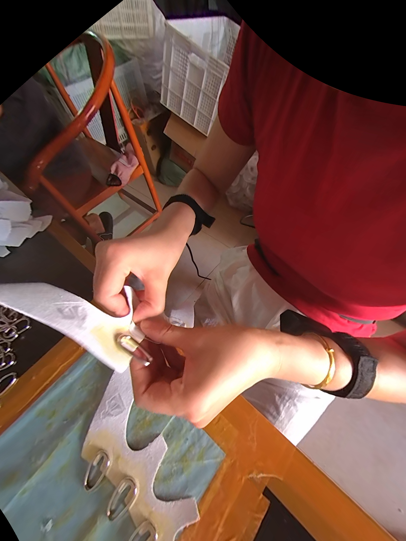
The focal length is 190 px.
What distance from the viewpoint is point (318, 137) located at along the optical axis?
0.16 meters

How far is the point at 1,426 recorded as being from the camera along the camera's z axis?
0.714 ft

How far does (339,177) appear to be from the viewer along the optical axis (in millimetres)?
159

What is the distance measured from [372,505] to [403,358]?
3.050ft

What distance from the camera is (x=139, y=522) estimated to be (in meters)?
0.17

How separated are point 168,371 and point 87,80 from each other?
1.88 m

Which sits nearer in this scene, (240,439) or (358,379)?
(358,379)

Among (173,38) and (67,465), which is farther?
(173,38)

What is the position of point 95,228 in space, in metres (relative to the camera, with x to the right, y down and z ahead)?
(-0.597, -0.232, 1.041)

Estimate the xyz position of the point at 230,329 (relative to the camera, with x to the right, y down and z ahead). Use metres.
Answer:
(0.025, 0.052, 0.166)

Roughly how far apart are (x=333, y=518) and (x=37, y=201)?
885 mm

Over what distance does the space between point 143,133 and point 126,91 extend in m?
0.24

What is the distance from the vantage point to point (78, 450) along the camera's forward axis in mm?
202

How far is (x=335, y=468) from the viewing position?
68.6 cm

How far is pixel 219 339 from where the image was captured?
0.16m

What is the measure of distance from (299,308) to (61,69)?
66.32 inches

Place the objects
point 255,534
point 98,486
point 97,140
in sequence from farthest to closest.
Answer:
point 97,140 → point 98,486 → point 255,534

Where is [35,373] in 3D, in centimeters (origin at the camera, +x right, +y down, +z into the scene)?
(-21.7, 13.3, 24.3)

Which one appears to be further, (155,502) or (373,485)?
(373,485)

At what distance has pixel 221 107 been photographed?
9.89 inches

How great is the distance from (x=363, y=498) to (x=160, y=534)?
94.2cm

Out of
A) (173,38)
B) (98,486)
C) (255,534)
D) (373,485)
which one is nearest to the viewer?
(255,534)

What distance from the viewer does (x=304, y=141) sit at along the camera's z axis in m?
0.17
